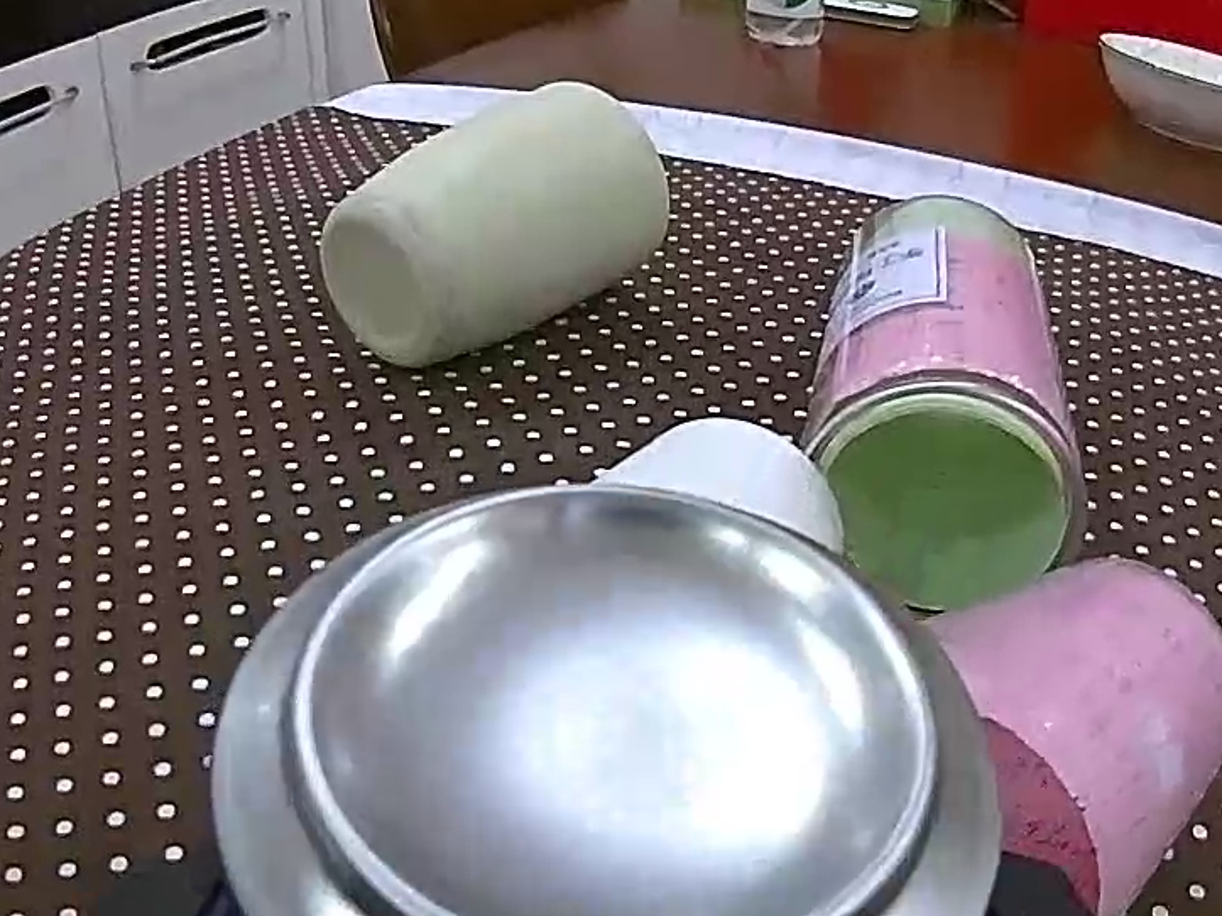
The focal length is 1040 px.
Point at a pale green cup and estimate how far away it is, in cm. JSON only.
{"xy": [494, 247], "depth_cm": 31.0}
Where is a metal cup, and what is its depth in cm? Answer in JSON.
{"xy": [604, 796], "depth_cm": 7.3}
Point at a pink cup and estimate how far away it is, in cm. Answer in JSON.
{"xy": [1111, 712], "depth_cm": 14.7}
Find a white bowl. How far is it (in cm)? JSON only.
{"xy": [1204, 87], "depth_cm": 58.5}
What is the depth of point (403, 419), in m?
0.312
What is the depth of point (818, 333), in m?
0.362
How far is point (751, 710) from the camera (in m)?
0.079
